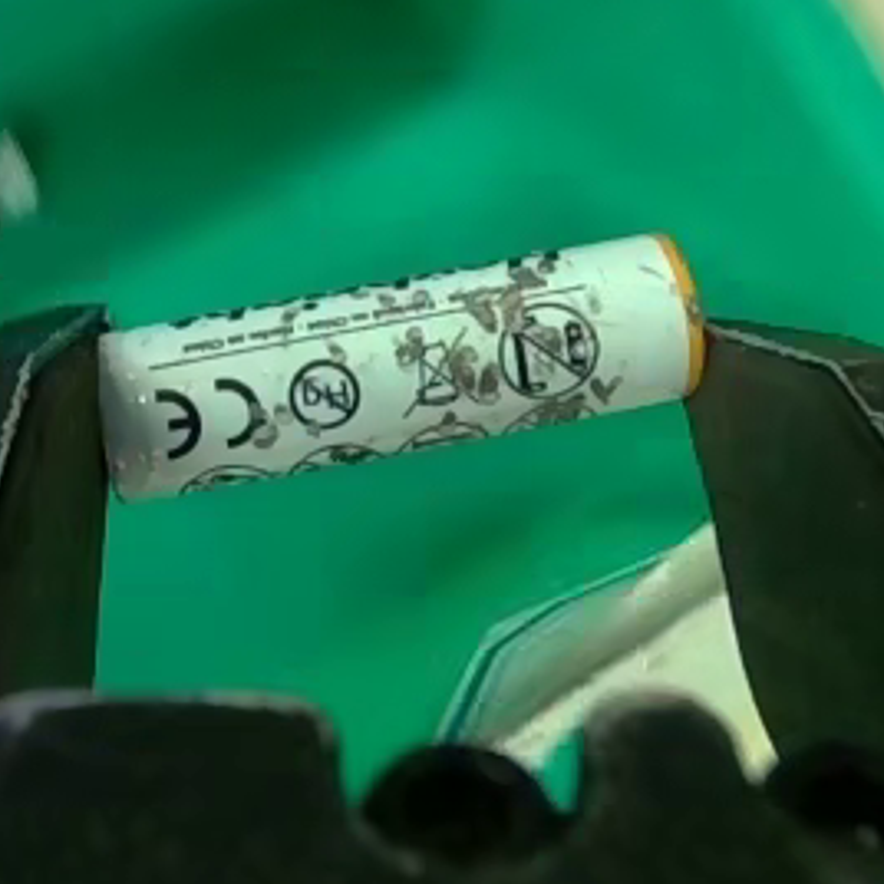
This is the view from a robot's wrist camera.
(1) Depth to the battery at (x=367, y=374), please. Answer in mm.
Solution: 103 millimeters
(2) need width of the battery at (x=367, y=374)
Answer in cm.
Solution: 1.4 centimeters
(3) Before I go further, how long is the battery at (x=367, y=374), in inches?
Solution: 1.9 inches
